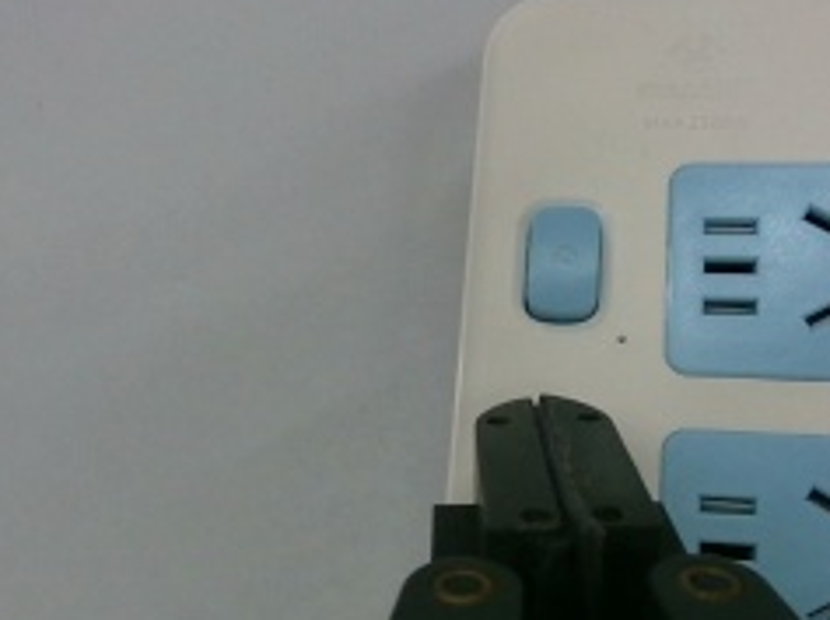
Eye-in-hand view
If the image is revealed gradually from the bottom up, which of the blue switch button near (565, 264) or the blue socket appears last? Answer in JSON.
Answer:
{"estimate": "the blue switch button"}
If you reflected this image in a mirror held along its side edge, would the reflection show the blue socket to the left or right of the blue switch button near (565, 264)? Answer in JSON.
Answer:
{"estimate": "left"}
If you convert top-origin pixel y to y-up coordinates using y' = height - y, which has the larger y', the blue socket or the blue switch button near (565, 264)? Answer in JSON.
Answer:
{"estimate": "the blue switch button"}
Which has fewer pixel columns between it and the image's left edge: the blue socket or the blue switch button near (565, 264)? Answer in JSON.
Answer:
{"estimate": "the blue switch button"}
